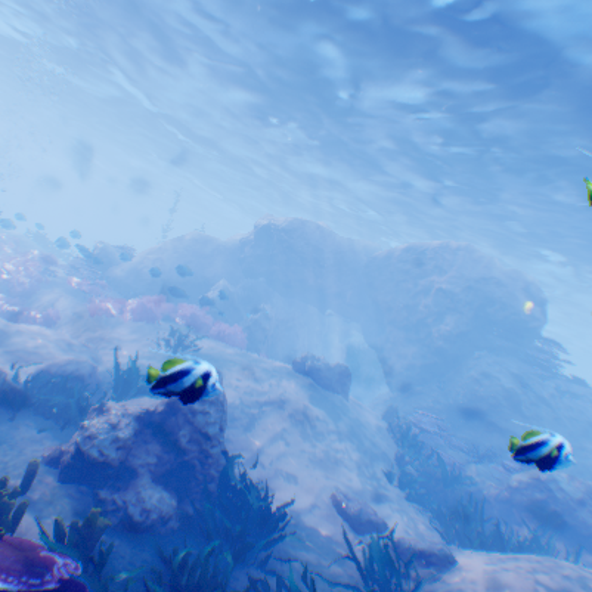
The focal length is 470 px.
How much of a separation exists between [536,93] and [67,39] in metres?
21.8

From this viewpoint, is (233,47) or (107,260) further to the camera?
(107,260)

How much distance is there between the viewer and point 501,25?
1179 centimetres

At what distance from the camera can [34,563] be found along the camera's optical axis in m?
4.40

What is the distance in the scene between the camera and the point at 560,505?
508 inches

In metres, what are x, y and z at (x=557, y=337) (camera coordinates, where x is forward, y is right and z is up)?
(50.97, 26.37, -3.73)

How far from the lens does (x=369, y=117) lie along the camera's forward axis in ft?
62.6

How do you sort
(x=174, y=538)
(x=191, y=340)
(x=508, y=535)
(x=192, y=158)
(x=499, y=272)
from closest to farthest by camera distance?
(x=174, y=538)
(x=508, y=535)
(x=191, y=340)
(x=499, y=272)
(x=192, y=158)

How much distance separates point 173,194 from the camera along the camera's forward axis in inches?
2131

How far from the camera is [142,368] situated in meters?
13.5

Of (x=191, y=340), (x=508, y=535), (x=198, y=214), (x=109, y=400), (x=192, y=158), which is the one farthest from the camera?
(x=198, y=214)

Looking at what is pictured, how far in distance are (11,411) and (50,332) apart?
15.0 ft

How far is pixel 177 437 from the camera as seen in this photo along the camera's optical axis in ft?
27.4

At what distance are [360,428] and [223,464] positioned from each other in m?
7.26

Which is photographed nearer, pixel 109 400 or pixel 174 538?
pixel 174 538

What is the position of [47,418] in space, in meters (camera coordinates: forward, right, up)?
(9.49, -4.93, -2.36)

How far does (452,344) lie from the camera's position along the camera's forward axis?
20.7 metres

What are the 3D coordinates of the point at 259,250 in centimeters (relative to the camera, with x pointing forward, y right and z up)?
(2404, -196, 247)

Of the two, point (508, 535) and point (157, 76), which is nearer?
point (508, 535)

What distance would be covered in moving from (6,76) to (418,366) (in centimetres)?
3482

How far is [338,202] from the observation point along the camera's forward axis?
32813 millimetres

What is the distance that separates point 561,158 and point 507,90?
172 inches

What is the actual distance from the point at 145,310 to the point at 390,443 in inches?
375
